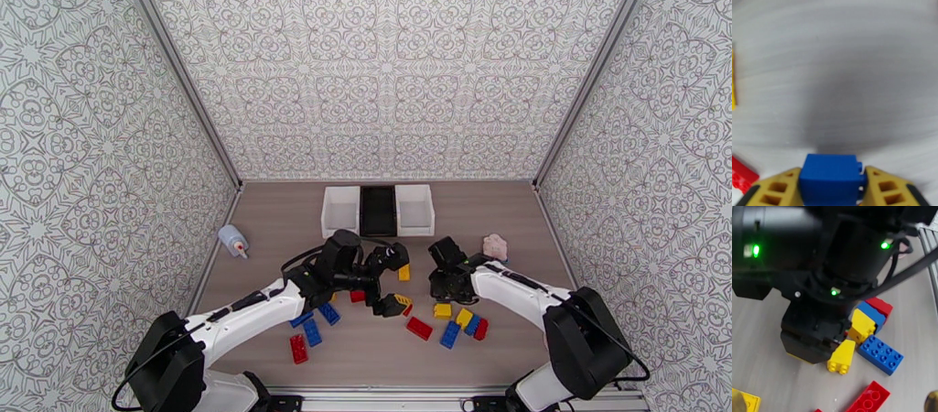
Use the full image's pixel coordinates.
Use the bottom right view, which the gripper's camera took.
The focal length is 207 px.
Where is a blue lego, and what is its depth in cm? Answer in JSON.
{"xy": [879, 353], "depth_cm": 29.2}
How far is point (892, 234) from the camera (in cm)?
12.3
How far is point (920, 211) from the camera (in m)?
0.102
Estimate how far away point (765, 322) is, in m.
0.340
